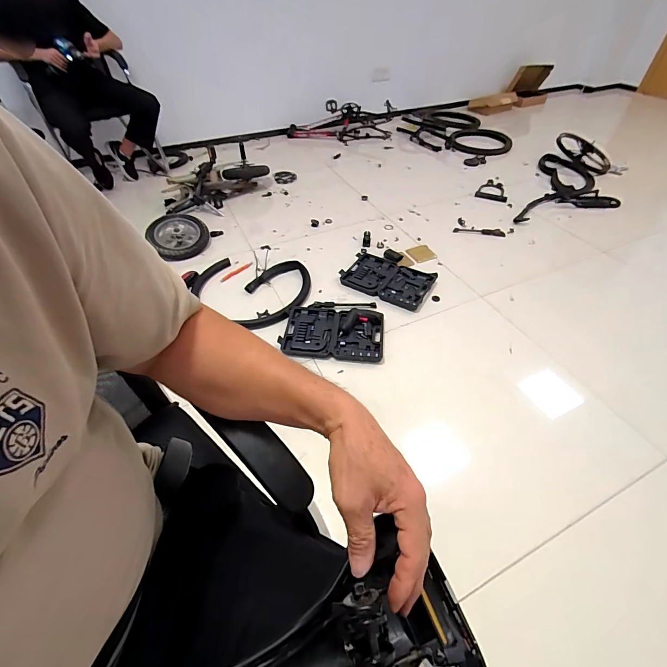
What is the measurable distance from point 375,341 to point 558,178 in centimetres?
179.7

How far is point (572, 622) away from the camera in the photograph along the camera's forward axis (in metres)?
0.77

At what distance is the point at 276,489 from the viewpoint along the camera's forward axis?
349mm

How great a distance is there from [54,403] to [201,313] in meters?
0.15

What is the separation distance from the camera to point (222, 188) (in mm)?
2092

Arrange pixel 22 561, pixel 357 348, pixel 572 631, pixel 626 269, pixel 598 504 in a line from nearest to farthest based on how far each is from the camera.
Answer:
pixel 22 561 → pixel 572 631 → pixel 598 504 → pixel 357 348 → pixel 626 269

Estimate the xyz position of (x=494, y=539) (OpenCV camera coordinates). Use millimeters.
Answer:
(413, 530, 878)

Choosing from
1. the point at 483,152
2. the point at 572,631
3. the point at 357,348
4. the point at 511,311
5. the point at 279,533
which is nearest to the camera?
the point at 279,533

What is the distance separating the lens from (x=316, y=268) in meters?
1.66

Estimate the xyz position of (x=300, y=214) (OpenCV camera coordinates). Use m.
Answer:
(-0.202, -0.719, 2.070)

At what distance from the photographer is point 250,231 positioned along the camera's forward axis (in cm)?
220.3

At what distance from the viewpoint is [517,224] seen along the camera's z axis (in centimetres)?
182.1

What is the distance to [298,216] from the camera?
6.687 ft

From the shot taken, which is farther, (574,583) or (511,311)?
(511,311)

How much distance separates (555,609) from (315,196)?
2.12 metres

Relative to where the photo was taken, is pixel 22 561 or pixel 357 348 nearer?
pixel 22 561

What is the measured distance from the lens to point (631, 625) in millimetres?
747

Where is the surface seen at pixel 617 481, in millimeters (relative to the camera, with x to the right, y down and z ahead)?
(771, 402, 928)

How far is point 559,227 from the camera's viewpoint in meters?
1.77

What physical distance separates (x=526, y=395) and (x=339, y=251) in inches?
41.85

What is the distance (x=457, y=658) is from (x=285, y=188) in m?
2.31

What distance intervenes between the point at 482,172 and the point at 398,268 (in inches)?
47.24

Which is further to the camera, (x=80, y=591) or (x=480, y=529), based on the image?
(x=480, y=529)
